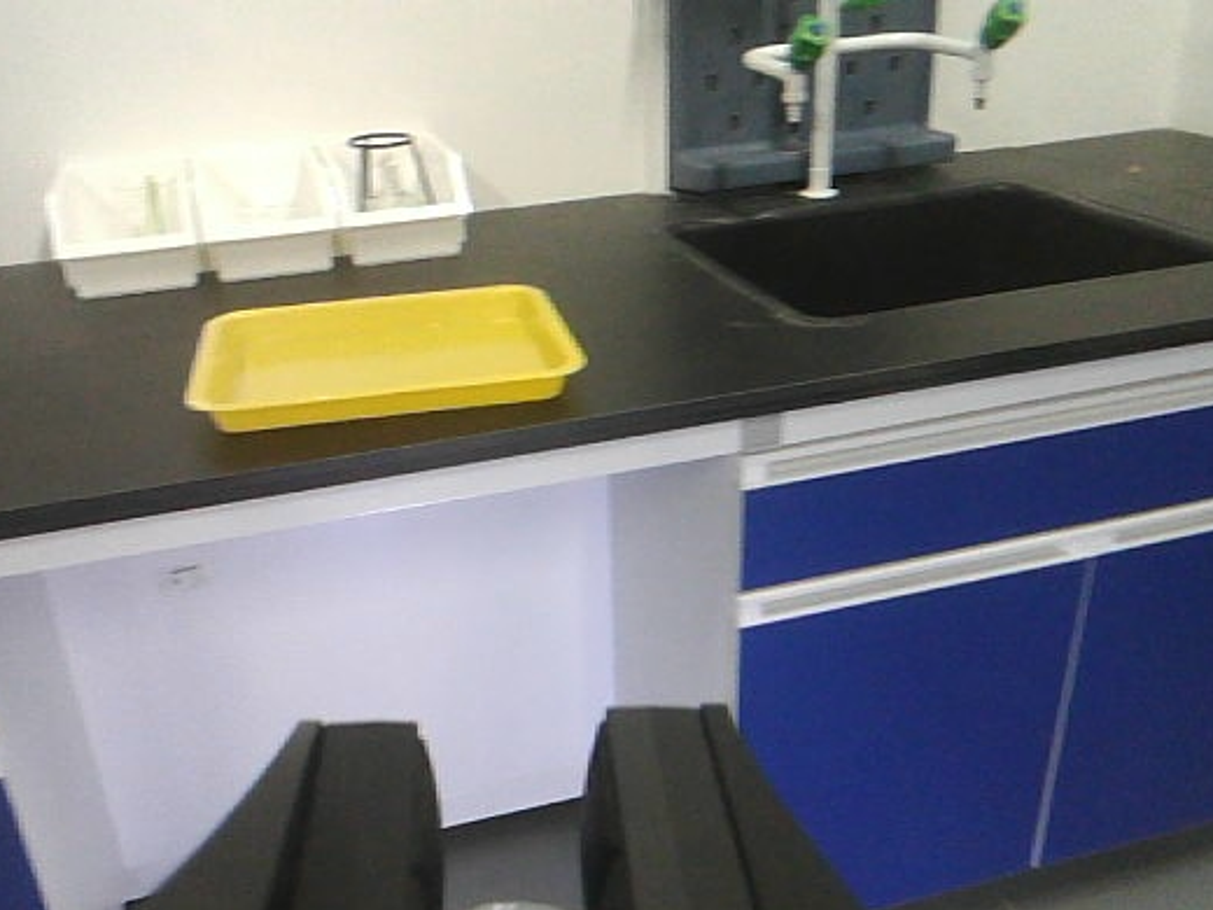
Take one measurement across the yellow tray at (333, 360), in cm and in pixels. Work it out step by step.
Real size ≈ 33.4 cm
Edges: (192, 376), (570, 335)
Size in the image = √((570 - 192)² + (376 - 335)²) = 380 px
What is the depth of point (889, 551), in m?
1.11
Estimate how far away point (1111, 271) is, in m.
1.40
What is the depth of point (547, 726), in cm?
156.6
